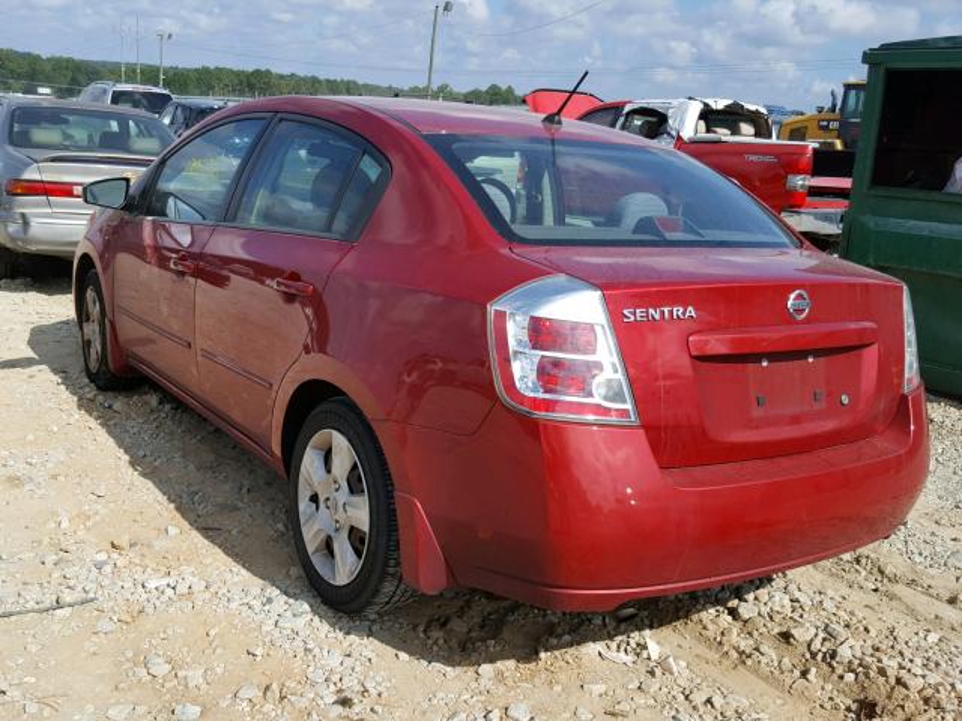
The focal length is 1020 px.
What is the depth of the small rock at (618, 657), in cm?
315.4
